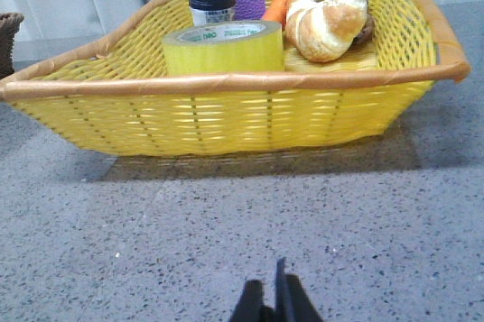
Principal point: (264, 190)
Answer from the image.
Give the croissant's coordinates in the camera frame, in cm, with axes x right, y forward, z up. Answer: [5.7, 44.1, 16.0]
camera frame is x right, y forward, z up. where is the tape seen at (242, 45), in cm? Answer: [-1.8, 37.0, 12.0]
